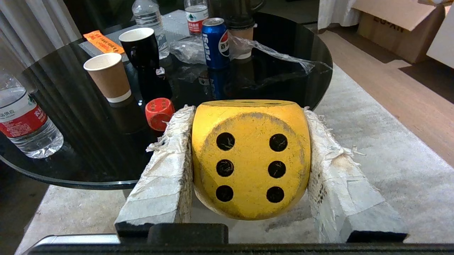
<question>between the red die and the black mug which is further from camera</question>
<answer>The black mug.</answer>
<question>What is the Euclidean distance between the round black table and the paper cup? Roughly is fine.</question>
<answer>14 cm.</answer>
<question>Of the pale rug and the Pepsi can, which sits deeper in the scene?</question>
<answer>The pale rug.</answer>
